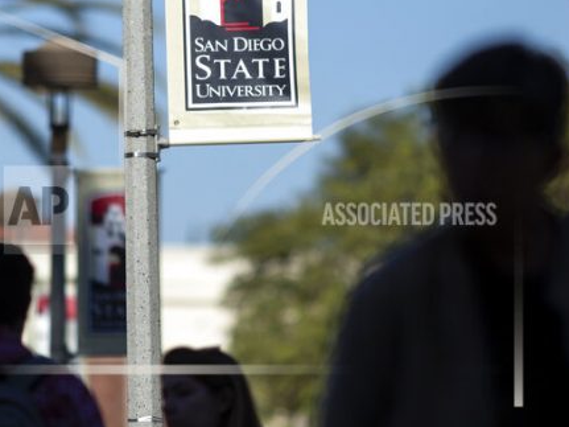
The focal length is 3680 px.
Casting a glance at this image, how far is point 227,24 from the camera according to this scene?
1184cm

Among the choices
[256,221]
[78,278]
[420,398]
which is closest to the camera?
[420,398]

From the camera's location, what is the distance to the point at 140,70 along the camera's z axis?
1199 centimetres

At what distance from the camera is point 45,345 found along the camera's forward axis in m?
33.6

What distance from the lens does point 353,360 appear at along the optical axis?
4885 mm

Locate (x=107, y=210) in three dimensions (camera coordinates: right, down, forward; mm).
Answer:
(-720, -11, 14963)

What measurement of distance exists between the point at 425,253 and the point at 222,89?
6903mm

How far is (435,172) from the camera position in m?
5.44

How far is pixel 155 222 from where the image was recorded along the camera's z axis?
38.6ft

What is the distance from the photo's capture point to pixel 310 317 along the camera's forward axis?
2769 inches

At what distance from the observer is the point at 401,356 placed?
15.9ft

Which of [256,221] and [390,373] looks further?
[256,221]

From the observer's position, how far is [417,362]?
4.81 metres

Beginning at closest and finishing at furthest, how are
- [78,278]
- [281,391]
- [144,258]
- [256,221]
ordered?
[144,258] < [78,278] < [281,391] < [256,221]

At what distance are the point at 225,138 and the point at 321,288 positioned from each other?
6231 centimetres

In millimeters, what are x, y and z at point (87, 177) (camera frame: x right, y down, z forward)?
(-781, -142, 14610)

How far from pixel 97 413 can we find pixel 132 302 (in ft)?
12.7

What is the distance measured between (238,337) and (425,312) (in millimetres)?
68677

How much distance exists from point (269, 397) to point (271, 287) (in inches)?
2167

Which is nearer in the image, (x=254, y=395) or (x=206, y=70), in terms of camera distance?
(x=254, y=395)

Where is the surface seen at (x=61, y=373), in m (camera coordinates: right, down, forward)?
(-0.47, 0.33, 7.67)

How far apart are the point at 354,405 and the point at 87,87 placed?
19.1 m

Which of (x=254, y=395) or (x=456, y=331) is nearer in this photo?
(x=456, y=331)
